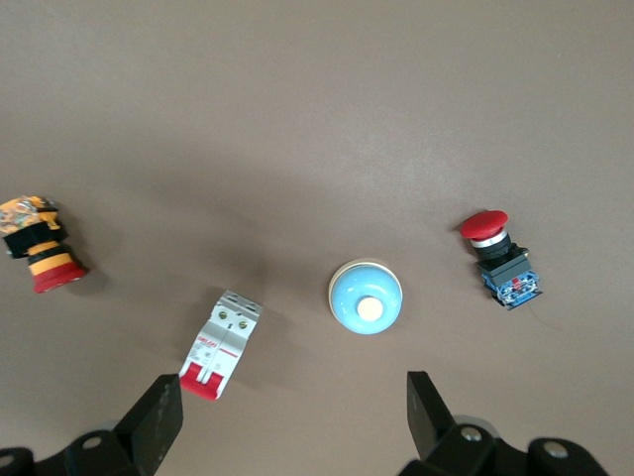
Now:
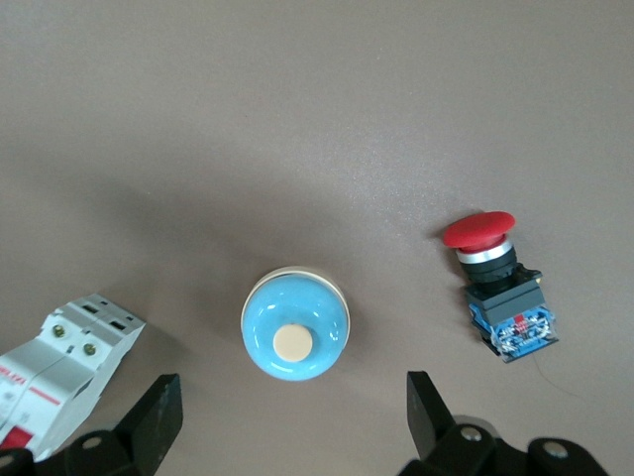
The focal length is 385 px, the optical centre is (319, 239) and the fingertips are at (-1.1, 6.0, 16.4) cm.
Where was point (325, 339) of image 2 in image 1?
[389, 305]
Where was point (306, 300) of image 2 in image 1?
[374, 282]
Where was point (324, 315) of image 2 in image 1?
[386, 290]
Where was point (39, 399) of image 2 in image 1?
[225, 355]
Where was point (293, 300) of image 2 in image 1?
[365, 283]
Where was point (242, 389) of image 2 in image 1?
[333, 344]
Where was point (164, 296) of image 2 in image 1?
[274, 287]
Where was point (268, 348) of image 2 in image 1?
[354, 314]
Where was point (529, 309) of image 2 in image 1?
[521, 274]
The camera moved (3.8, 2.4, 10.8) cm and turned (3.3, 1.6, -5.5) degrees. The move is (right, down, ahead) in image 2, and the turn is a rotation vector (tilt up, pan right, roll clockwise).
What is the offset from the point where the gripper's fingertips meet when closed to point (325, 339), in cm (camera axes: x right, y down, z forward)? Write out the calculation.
Same point in image 1: (389, 305)
Lens distortion: small
With the camera's turn undone = (389, 305) rotated by (-3.3, -1.6, 5.5) degrees = (371, 334)
Shift in x = 371 - 325 = 46 px
Pixels from centre = 371 - 319 = 52 px
Depth = (focal length * move right - pixels from centre * move ahead) / shift = (385 * 3.8 - 52 * 10.8) / 46 = (1463 - 561.6) / 46 = 901.4 / 46 = 19.6 cm
Right of the camera = (x - centre x) * depth / focal length = (325 - 319) * 19.6 / 385 = 0.3 cm
Down from the camera = (y - centre y) * depth / focal length = (339 - 239) * 19.6 / 385 = 5.1 cm
From the fingertips = (right, down, depth) - fingertips = (0.3, 5.1, 19.6) - (-1.1, 6.0, 16.4) = (1.4, -0.9, 3.2) cm
Is that point where the fingertips would close? no
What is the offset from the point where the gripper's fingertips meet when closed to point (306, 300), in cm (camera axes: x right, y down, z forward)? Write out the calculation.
Same point in image 1: (374, 282)
Lens distortion: small
With the camera's turn undone = (374, 282) rotated by (-3.3, -1.6, 5.5) degrees = (358, 309)
Shift in x = 358 - 306 = 52 px
Pixels from centre = 358 - 319 = 39 px
Depth = (focal length * move right - pixels from centre * move ahead) / shift = (385 * 3.8 - 39 * 10.8) / 52 = (1463 - 421.2) / 52 = 1041.8 / 52 = 20.0 cm
Right of the camera = (x - centre x) * depth / focal length = (306 - 319) * 20.0 / 385 = -0.7 cm
Down from the camera = (y - centre y) * depth / focal length = (300 - 239) * 20.0 / 385 = 3.2 cm
From the fingertips = (right, down, depth) - fingertips = (-0.7, 3.2, 20.0) - (-1.1, 6.0, 16.4) = (0.4, -2.8, 3.6) cm
Is that point where the fingertips would close? no
